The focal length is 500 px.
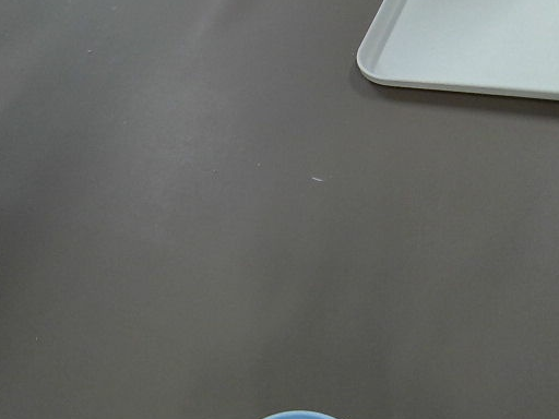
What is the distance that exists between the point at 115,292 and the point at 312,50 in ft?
0.886

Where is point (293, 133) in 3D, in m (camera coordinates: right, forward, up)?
(0.011, 0.405, 0.061)

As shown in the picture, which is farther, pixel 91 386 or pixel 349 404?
pixel 91 386

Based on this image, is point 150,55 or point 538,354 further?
point 150,55

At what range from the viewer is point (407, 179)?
1.150 ft

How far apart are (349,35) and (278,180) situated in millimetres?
166

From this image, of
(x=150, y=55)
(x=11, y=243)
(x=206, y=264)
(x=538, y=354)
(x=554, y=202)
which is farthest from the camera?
(x=150, y=55)

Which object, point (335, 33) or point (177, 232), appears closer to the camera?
point (177, 232)

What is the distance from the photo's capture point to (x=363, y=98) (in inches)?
15.98

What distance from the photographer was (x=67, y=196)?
43.8cm

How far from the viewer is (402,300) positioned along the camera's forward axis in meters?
0.302

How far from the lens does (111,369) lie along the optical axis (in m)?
0.328

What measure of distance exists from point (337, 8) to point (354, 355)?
33.5 centimetres

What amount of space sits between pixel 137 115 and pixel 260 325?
26.0cm

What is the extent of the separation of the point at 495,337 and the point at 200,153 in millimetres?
261

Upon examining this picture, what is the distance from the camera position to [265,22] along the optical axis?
504mm

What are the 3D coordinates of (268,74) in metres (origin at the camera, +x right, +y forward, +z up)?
(-0.011, 0.456, 0.122)

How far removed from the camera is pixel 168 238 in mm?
379

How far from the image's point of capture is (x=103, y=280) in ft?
1.223

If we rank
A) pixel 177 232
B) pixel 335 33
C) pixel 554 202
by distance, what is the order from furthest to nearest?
pixel 335 33
pixel 177 232
pixel 554 202

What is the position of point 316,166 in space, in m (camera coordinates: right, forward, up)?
(0.027, 0.379, 0.032)

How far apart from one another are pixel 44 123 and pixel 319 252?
34.3 centimetres

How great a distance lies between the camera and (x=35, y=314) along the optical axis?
0.372 m
